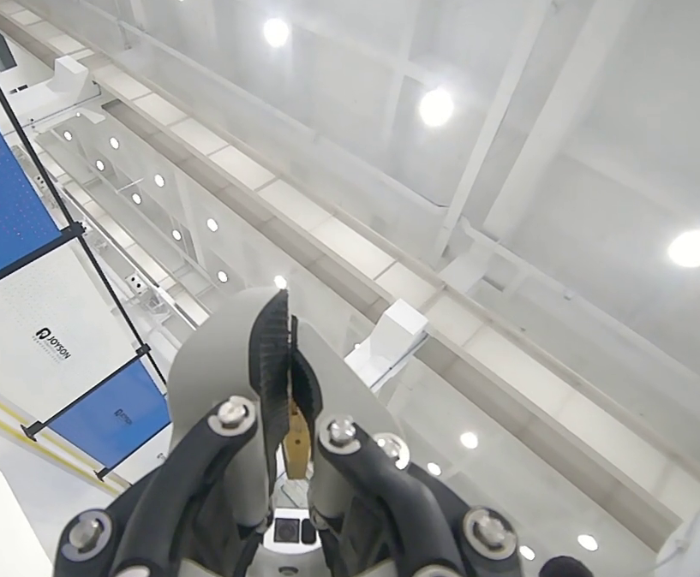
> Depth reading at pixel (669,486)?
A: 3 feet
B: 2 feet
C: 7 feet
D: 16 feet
D
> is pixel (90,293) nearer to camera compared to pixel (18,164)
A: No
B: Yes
A
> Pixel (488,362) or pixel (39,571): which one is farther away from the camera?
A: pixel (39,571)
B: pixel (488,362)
B
